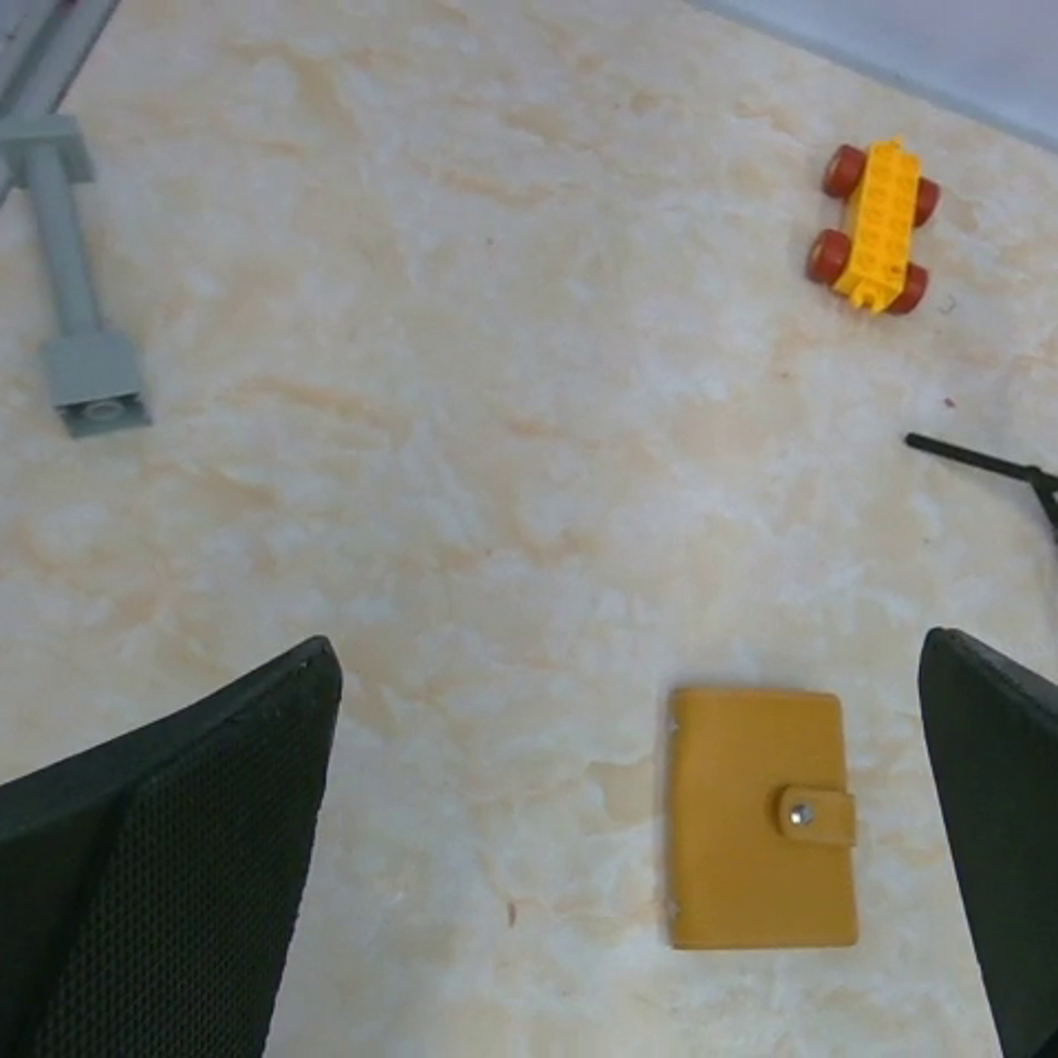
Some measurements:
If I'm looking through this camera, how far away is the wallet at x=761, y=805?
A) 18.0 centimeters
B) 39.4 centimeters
B
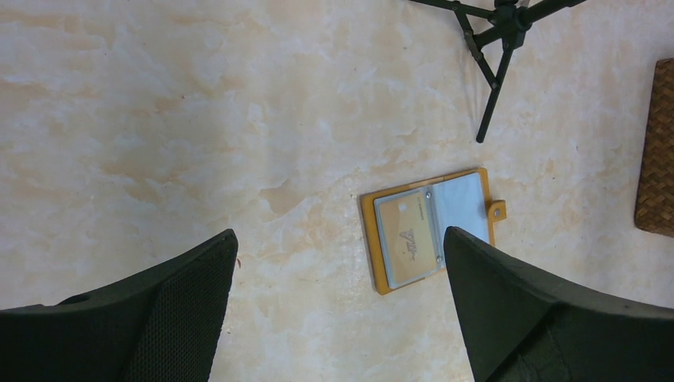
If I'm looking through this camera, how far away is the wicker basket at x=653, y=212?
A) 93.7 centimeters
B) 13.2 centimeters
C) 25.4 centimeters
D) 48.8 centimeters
D
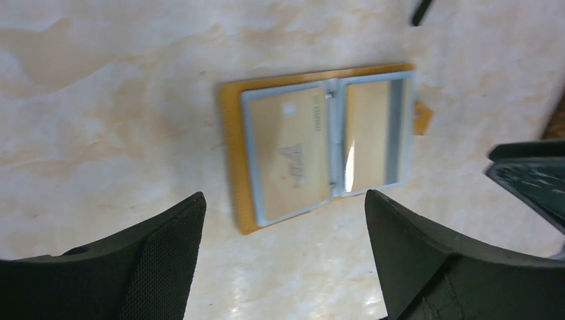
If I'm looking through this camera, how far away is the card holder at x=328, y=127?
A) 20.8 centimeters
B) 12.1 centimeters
A
